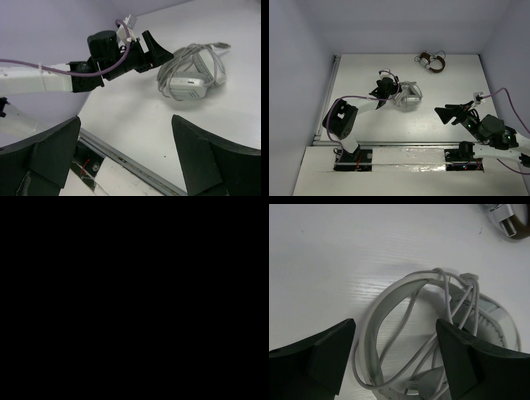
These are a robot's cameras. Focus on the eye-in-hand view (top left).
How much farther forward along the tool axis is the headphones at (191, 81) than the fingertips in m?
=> 0.206 m
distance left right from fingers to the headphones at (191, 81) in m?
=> 0.156 m to the right
